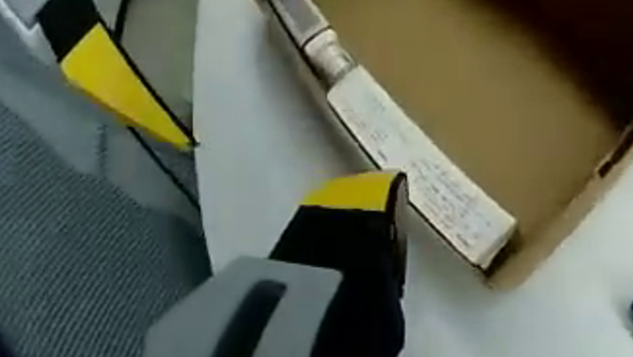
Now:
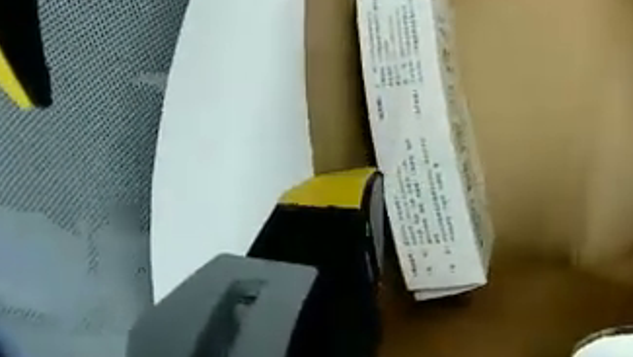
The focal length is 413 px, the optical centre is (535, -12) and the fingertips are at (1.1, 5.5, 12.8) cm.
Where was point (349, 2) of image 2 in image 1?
[328, 116]
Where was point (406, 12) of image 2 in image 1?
[368, 97]
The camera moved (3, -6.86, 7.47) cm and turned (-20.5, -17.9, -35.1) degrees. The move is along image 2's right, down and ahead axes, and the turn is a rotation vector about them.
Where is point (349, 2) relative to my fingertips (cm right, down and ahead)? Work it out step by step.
Same point in image 1: (328, 116)
Lens distortion: too large to triangulate
Depth ≈ 14.8 cm
Right of the camera ≈ -7.2 cm
Down from the camera ≈ 0.6 cm
From the fingertips = (right, down, depth) − fingertips = (-7.2, 0.6, 14.8) − (1.1, 5.5, 12.8) = (-8.3, -4.9, 2.0) cm
Would the fingertips close on that exact spot? no
